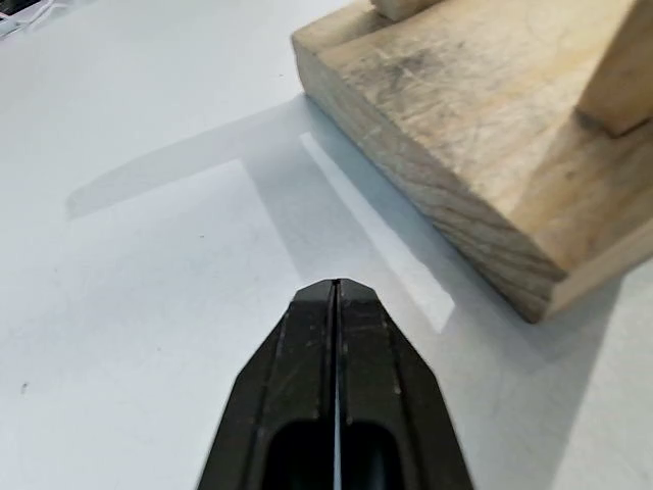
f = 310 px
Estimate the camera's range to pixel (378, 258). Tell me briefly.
Approximately 112 mm.

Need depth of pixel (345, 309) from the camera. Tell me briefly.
73 mm or so.

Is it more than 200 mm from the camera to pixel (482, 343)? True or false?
False.

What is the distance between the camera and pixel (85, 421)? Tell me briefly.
98 mm or so.

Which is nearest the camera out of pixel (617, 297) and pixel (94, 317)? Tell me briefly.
Closer: pixel (617, 297)

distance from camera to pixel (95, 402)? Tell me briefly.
Pixel (95, 402) sits about 101 mm away.

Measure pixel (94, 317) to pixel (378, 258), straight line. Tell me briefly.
About 110 mm, straight-line.

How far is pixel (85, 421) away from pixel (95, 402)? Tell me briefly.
Straight line: 6 mm.

